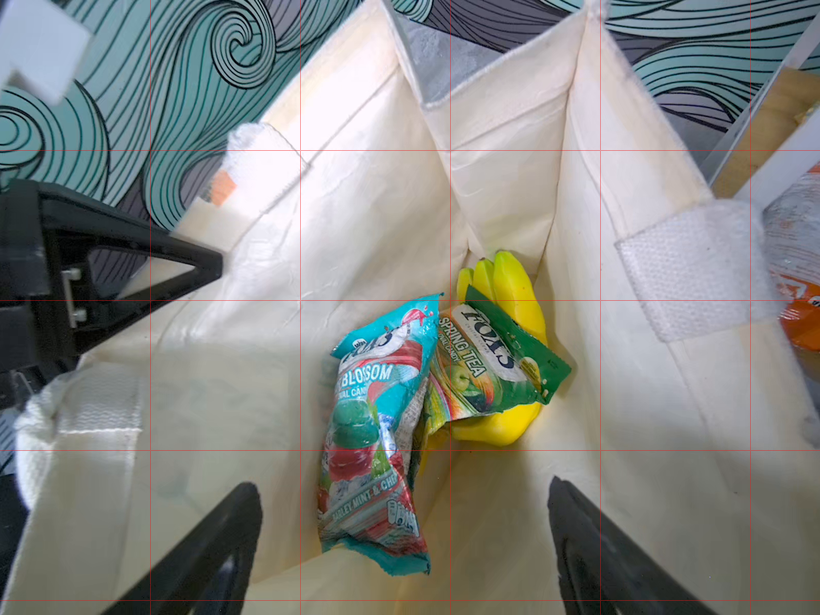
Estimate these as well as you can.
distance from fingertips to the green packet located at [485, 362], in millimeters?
I'd put it at 181 millimetres.
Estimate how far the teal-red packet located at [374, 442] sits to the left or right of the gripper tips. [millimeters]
Approximately 14 millimetres left.
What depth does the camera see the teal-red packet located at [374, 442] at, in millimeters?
I'd say 221 millimetres.
